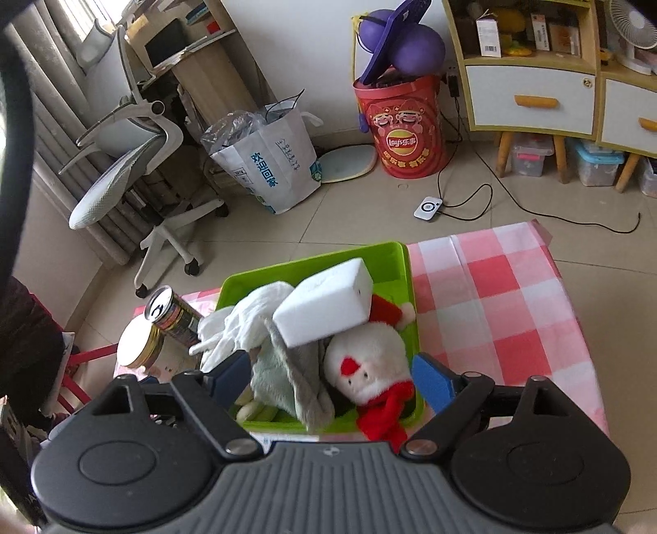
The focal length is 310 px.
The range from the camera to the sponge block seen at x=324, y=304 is 22.2 centimeters.
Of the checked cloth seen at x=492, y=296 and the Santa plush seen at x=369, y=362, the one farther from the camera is the checked cloth.
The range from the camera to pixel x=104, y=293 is 141.6 centimeters.
